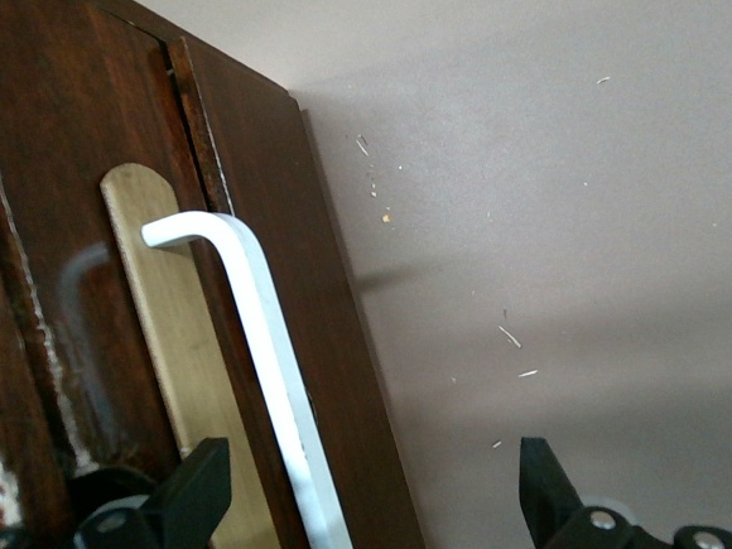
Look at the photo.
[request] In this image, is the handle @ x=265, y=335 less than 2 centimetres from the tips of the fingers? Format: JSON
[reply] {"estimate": false}
